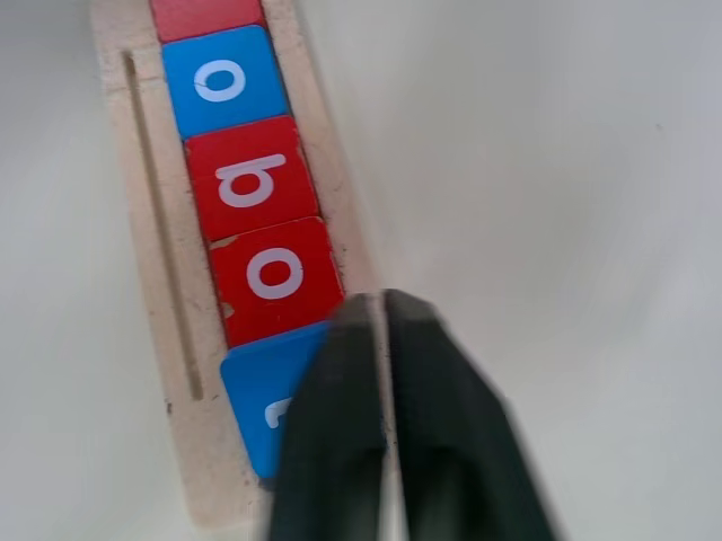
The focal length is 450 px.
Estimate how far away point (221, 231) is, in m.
0.111
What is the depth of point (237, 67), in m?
0.120
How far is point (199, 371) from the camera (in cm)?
10.9
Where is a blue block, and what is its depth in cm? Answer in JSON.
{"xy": [221, 73], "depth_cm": 11.9}
